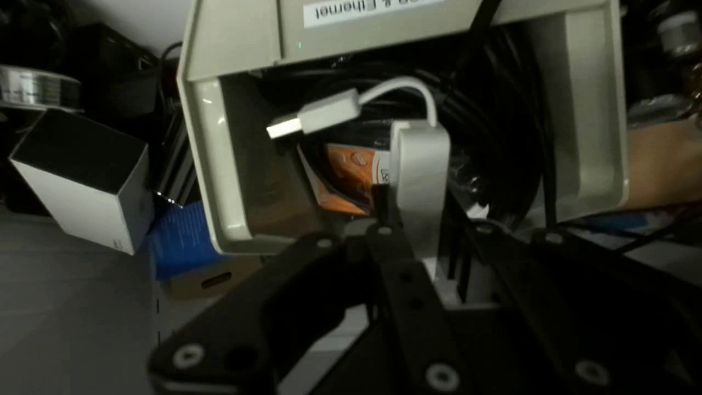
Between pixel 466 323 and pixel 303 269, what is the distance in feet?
0.138

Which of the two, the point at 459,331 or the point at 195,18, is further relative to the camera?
the point at 195,18

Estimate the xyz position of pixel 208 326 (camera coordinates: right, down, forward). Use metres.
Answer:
(-0.031, 0.027, 0.086)

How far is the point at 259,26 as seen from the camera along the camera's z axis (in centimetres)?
22.2

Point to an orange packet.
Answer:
(351,169)

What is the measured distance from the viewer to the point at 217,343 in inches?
3.20

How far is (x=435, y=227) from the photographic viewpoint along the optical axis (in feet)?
0.511

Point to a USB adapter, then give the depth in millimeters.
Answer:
(422, 169), 148 millimeters

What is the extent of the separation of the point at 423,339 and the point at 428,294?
1.7 centimetres

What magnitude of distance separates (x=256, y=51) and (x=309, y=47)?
31 mm

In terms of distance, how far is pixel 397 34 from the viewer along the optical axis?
20.6 cm

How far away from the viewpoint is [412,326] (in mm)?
78

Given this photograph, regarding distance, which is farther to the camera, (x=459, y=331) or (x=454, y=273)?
(x=454, y=273)

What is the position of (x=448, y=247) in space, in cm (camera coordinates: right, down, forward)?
(3.4, 1.7, 14.5)

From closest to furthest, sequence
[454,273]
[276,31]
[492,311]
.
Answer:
[492,311], [454,273], [276,31]

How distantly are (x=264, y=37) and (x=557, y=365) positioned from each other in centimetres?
20.9

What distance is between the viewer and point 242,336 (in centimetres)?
8.4

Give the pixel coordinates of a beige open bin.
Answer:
(236, 38)

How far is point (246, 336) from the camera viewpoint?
8.4cm

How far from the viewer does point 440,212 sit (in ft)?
0.498
